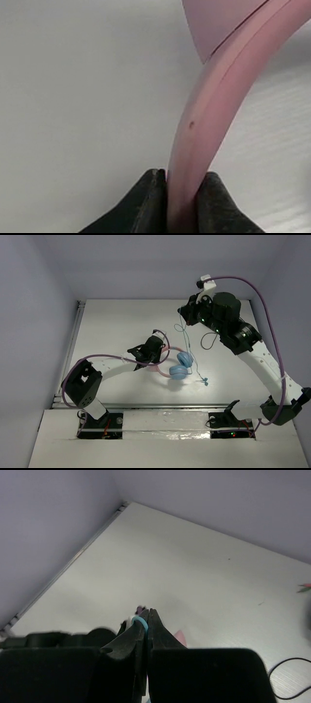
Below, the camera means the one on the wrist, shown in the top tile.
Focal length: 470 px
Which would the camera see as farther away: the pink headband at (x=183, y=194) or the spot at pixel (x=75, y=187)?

spot at pixel (x=75, y=187)

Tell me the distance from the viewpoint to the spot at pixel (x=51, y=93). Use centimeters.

20.6

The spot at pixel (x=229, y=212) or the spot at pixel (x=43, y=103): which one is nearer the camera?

spot at pixel (x=229, y=212)

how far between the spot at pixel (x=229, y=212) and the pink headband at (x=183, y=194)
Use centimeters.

2.3

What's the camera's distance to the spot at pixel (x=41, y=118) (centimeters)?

20.7

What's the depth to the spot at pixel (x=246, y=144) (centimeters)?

20.6

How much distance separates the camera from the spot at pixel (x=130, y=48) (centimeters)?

20.4

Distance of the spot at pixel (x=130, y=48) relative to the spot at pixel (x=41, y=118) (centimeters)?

4.9

